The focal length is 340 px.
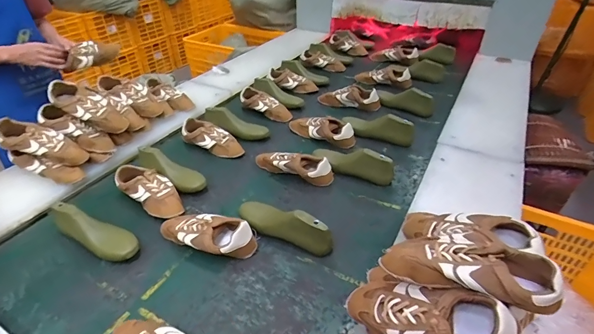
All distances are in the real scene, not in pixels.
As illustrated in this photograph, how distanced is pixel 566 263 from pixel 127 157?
141.0 cm

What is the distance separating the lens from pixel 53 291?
0.723 metres

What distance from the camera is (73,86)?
1.050m

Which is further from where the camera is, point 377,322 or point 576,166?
point 576,166

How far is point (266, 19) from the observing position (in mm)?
2237

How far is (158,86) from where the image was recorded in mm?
1310

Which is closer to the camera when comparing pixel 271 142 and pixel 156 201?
pixel 156 201

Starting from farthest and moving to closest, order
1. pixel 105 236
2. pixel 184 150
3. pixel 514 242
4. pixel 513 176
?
1. pixel 184 150
2. pixel 513 176
3. pixel 105 236
4. pixel 514 242

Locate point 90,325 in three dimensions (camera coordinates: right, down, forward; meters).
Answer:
(-0.405, 0.311, 0.658)

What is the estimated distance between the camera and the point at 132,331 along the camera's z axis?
0.608 metres

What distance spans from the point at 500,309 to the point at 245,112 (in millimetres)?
1165

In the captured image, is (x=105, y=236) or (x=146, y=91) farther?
(x=146, y=91)

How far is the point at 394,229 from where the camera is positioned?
2.876 feet

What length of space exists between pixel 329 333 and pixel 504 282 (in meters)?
0.329

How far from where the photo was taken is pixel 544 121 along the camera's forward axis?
1555 millimetres

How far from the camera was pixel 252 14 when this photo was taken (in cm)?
223.7

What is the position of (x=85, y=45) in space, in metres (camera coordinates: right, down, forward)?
(-0.788, -0.454, 1.251)

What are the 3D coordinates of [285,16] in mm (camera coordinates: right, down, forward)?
(-72, -970, 2166)

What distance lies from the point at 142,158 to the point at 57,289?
16.24 inches

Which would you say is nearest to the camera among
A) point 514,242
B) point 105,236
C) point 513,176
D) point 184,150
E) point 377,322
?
point 377,322

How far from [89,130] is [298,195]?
2.186 feet

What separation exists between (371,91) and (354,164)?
464mm

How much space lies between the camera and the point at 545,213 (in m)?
0.977
